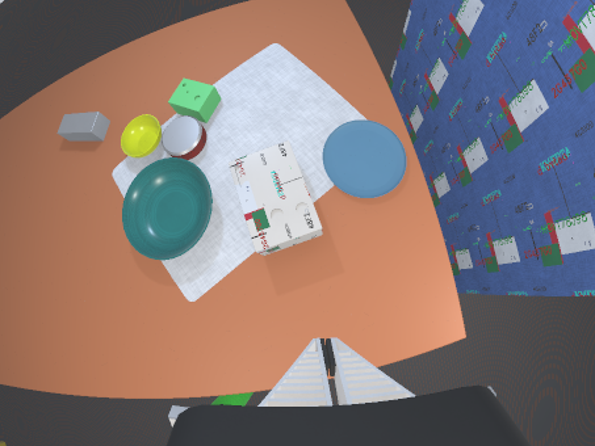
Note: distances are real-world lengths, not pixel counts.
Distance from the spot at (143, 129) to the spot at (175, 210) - 0.201m
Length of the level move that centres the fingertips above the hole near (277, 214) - 0.142m
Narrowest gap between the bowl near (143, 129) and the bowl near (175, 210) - 0.033m
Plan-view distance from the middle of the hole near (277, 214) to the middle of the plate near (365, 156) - 0.183m
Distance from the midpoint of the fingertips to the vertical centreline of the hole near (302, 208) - 0.138m
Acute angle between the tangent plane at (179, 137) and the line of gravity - 90°
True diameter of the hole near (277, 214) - 0.020m
